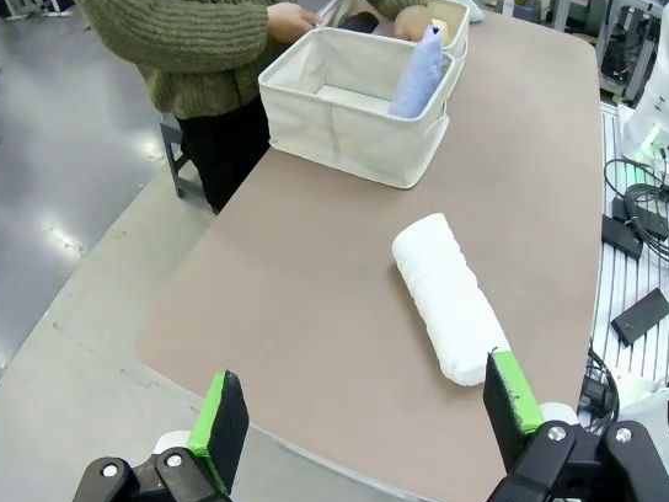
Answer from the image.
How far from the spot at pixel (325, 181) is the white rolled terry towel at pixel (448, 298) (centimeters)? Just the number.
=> 31.0
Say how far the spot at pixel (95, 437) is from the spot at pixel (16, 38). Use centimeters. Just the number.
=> 419.8
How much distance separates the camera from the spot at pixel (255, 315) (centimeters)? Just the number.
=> 59.9
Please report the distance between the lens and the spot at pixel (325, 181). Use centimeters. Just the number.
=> 73.2
